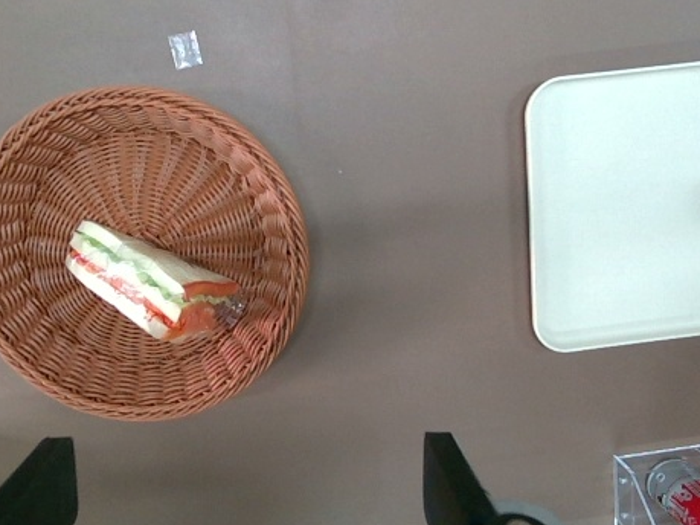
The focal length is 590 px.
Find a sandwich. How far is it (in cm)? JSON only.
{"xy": [150, 281], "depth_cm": 46.0}
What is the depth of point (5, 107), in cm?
53.0
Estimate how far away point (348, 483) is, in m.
0.606
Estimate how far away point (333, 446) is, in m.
0.598
